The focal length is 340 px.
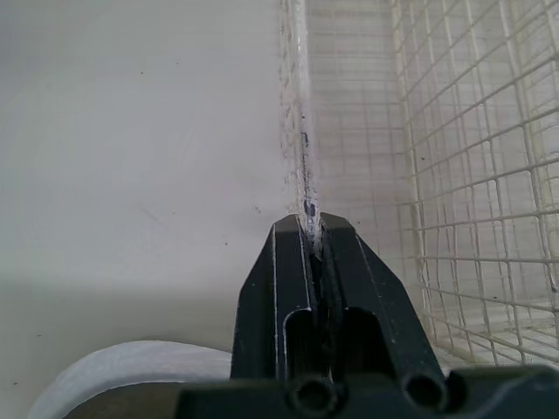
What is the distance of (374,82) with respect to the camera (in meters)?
0.20

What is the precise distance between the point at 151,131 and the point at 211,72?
47 mm

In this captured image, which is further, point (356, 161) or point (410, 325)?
point (356, 161)

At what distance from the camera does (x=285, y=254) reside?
74 millimetres

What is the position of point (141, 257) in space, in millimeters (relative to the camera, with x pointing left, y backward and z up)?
(72, -176, -26)

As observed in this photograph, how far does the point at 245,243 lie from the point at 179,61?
108 millimetres

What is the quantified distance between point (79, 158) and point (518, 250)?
0.25 meters

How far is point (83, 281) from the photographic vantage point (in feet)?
0.56

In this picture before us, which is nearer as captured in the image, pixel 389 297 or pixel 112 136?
pixel 389 297

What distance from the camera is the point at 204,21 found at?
194 mm

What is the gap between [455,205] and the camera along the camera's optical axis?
19.7 centimetres

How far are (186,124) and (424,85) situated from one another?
142 mm

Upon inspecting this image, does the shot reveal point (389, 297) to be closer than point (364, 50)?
Yes

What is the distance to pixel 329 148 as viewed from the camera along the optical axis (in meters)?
0.20

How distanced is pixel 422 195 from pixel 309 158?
0.13 metres

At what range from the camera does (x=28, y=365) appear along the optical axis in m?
0.16

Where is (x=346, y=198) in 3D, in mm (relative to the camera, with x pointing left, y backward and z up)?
(-37, -192, 5)

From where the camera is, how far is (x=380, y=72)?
0.664 feet

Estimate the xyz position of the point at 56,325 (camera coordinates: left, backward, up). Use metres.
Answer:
(0.112, -0.168, -0.059)

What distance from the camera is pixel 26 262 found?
170 millimetres

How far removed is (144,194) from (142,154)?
0.070ft
